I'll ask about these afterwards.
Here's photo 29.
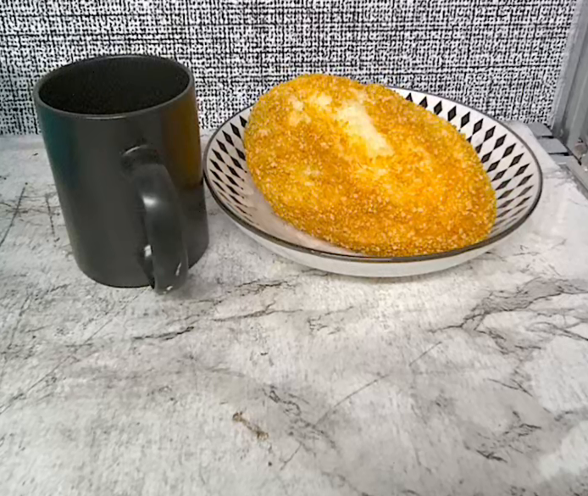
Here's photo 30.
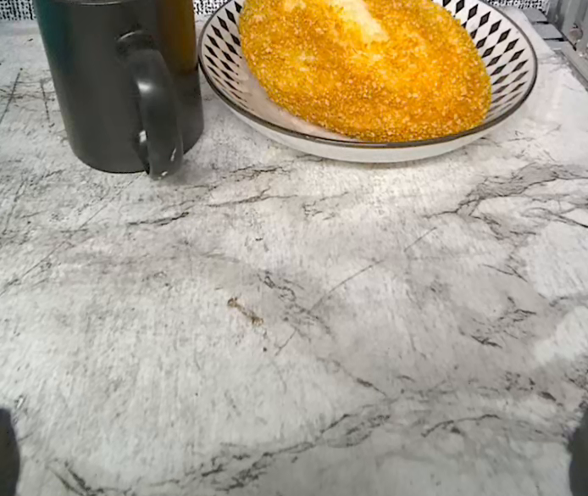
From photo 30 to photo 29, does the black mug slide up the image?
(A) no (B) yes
(A)
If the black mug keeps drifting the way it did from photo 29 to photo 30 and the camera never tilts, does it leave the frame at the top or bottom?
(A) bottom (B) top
(B)
